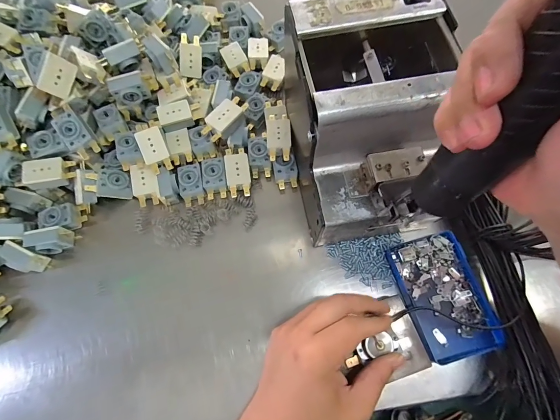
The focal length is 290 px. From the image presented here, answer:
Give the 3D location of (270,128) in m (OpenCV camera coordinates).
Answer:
(-0.011, -0.092, 0.326)

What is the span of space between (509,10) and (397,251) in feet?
0.747

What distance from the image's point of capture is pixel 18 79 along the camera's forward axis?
30.3 cm

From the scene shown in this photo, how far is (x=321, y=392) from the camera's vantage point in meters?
0.198

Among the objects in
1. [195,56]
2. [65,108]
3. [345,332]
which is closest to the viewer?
[345,332]

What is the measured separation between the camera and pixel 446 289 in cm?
28.9

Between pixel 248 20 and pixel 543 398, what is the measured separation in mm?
515

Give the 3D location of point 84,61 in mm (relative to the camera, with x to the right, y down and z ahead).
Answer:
(-210, -159, 310)

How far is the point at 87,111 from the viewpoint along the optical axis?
1.118 feet

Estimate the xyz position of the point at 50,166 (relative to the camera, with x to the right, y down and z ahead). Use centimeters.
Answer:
(-24.7, -4.6, 30.7)

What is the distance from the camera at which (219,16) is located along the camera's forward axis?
415 mm

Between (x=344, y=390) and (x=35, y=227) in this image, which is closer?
(x=344, y=390)

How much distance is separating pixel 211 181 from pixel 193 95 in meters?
0.121

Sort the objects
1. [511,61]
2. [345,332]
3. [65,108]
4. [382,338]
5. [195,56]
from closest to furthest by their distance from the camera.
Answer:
[511,61] → [345,332] → [382,338] → [65,108] → [195,56]

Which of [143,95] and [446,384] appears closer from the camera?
[446,384]

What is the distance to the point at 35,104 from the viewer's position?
30.8 cm

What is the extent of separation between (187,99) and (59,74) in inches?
4.98

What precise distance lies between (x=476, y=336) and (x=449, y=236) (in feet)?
0.320

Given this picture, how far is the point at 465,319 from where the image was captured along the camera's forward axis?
0.910ft

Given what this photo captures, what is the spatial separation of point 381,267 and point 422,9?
0.748ft

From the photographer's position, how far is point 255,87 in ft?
1.224

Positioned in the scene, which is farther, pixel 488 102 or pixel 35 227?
pixel 35 227

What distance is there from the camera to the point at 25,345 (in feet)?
0.913
